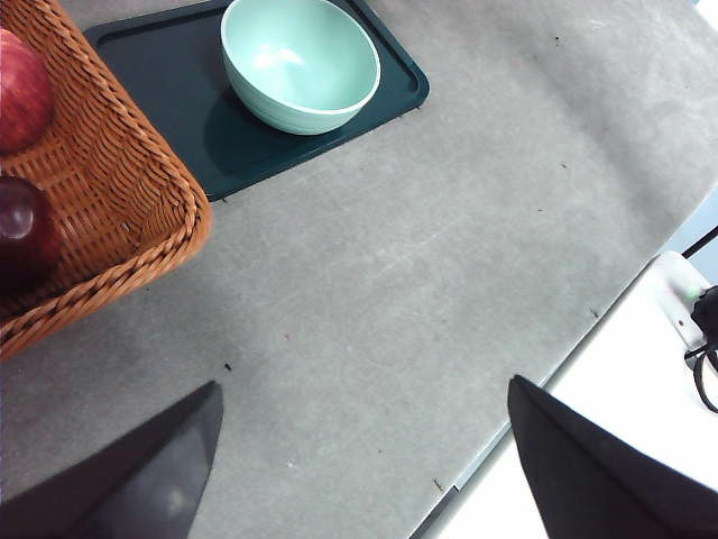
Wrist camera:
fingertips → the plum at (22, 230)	22.2 cm
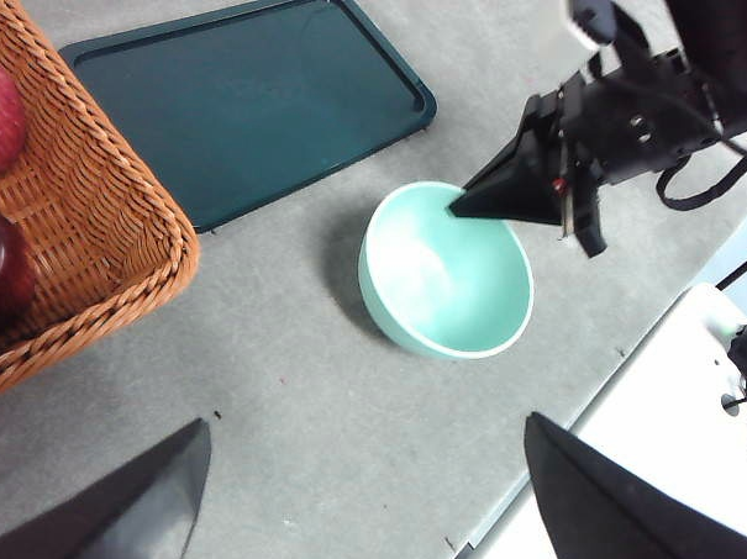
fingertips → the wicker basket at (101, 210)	26.1 cm
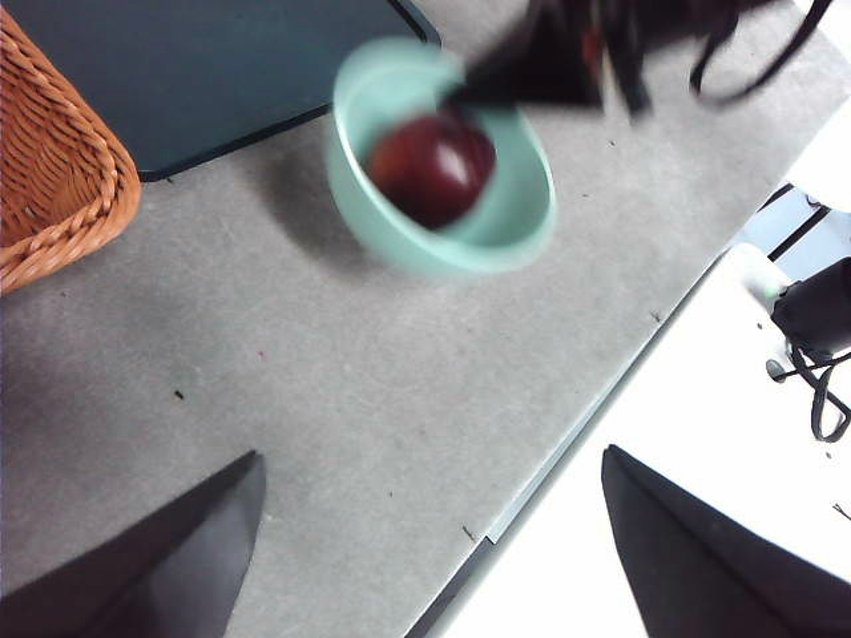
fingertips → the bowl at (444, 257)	18.3 cm
